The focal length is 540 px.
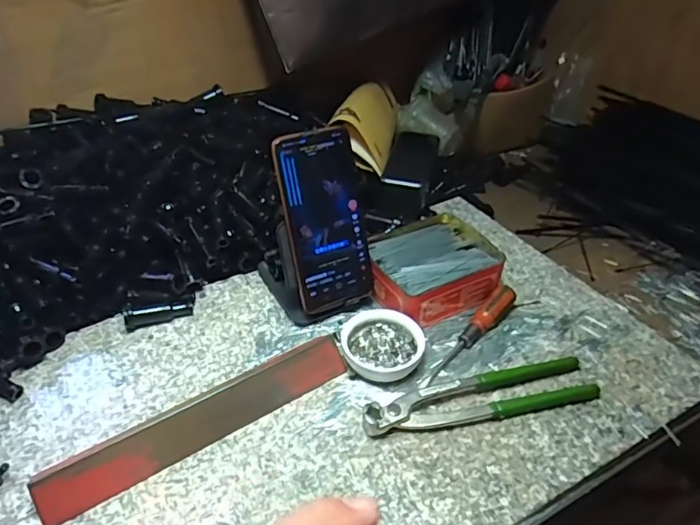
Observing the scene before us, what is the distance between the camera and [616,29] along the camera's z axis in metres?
0.843

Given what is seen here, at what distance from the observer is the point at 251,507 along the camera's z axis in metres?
0.390

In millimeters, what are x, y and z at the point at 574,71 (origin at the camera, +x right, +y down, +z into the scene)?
(359, -306, 889)

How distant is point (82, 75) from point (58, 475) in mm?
462

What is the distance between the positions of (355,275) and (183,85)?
370mm

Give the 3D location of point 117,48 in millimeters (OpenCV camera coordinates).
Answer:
(-281, -259, 629)

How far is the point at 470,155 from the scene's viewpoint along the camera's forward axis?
32.73 inches

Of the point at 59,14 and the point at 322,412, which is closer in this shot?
the point at 322,412

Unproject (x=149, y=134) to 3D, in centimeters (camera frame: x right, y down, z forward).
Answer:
(-23.8, -15.2, 62.0)

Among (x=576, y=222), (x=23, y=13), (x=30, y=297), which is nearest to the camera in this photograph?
(x=30, y=297)

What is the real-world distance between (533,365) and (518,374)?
0.67 inches

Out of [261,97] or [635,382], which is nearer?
[635,382]

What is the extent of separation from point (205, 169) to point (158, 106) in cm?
11.4

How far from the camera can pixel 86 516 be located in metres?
0.381

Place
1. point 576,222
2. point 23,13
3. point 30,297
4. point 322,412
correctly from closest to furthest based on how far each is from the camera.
point 322,412
point 30,297
point 23,13
point 576,222

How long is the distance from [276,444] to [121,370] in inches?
6.69

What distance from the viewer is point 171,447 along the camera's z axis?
421 millimetres

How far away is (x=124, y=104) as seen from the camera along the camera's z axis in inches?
25.76

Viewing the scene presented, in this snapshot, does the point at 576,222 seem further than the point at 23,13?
Yes

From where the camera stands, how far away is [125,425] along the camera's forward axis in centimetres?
44.1

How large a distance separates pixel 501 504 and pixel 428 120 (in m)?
0.560

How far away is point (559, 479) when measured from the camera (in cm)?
41.7

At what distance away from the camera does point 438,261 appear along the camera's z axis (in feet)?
1.841
